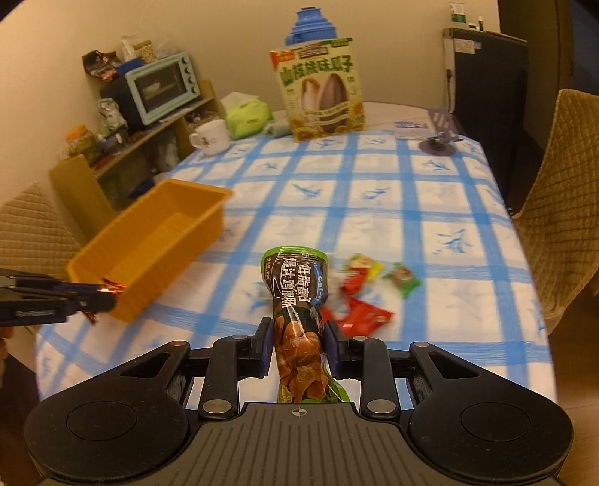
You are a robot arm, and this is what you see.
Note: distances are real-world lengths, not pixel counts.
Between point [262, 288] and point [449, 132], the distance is 0.49 m.
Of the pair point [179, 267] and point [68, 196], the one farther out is point [68, 196].
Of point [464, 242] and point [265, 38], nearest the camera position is point [464, 242].
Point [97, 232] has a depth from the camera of 1.03 m.
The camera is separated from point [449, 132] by 0.48 m.
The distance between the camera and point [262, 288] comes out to 0.35 m.
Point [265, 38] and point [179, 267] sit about 1.27 m from each other.
